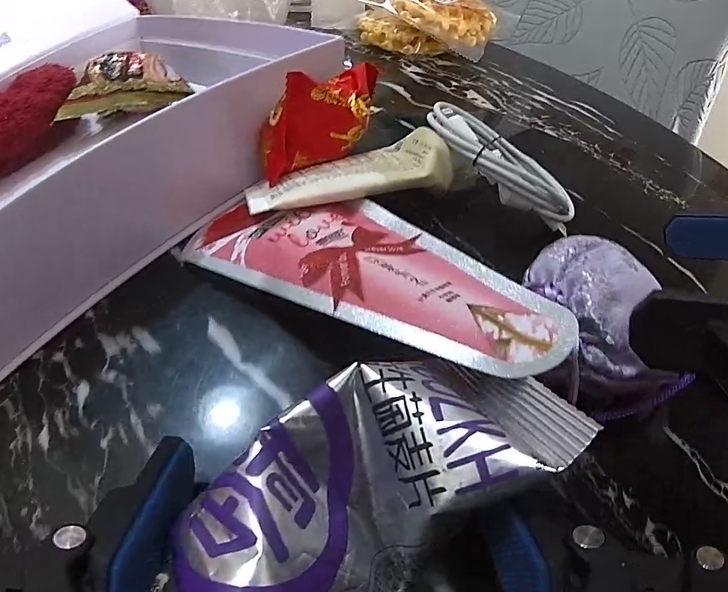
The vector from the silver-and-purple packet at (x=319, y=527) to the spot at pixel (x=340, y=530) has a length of 0.005 m.
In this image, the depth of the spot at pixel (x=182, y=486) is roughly 0.096 m.
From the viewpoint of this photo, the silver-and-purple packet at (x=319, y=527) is 0.083 m away.
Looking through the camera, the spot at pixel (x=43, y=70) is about 0.227 m away.
